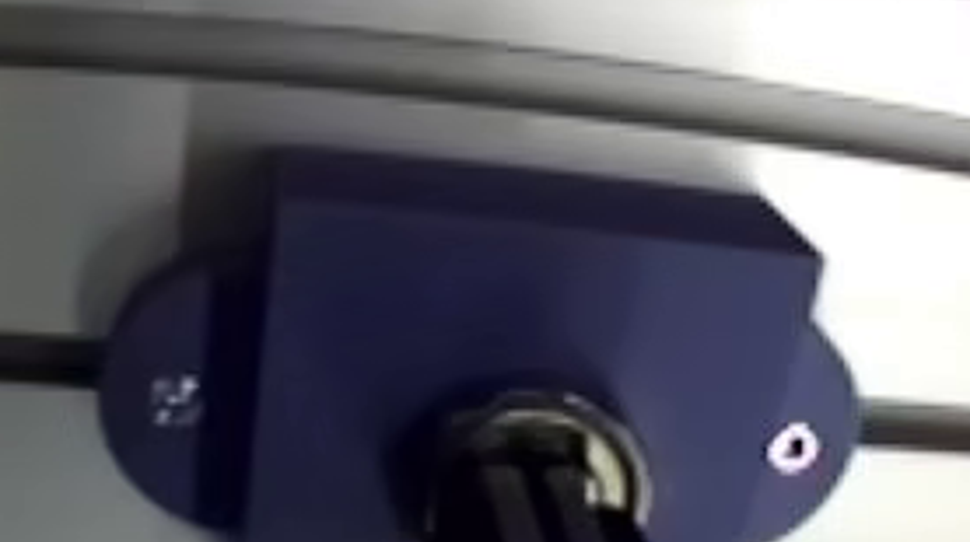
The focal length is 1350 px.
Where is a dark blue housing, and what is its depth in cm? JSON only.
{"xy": [337, 386], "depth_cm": 17.8}
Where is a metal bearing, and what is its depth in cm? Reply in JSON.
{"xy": [597, 449], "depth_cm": 17.6}
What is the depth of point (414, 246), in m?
0.170
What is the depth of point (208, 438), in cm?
19.7
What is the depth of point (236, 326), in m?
0.190
